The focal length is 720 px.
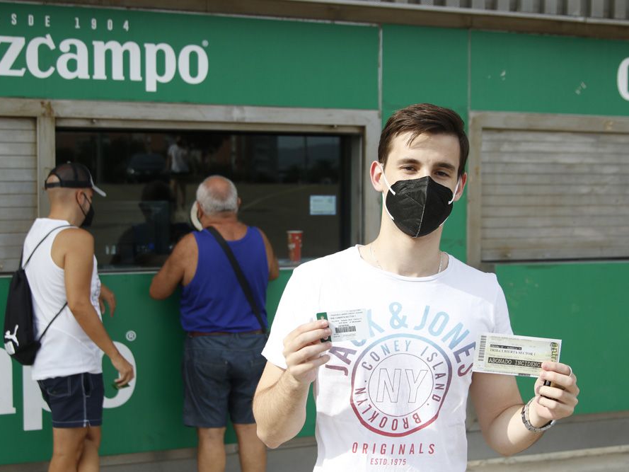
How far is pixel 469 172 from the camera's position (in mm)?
5010

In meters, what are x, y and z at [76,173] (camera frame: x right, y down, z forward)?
(-1.25, -0.33, 3.83)

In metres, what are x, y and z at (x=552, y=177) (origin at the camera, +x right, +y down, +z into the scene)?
(1.73, -0.43, 5.23)

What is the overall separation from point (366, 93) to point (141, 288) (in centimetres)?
193

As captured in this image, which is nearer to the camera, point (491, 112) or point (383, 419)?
point (383, 419)

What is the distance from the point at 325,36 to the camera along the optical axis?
15.4 feet

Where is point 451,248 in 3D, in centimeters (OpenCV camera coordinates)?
(95, 8, 501)

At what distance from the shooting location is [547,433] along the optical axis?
5175 millimetres

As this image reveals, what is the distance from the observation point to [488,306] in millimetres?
2058

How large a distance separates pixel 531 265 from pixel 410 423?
134 inches

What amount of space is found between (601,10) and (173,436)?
13.6ft

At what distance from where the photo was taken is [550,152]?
5.21m

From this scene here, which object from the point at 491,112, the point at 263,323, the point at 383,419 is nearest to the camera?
the point at 383,419

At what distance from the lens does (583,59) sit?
5.22 metres

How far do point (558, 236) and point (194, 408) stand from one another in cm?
287

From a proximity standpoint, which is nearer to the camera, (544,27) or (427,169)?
(427,169)

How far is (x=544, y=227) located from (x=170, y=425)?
9.67ft

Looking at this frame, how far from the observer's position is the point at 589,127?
524cm

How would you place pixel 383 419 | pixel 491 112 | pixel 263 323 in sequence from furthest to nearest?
pixel 491 112 → pixel 263 323 → pixel 383 419

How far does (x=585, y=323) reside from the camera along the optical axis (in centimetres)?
518

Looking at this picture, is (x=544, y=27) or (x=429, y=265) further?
(x=544, y=27)

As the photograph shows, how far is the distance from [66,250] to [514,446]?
2.49m

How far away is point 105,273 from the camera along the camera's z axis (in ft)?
14.5
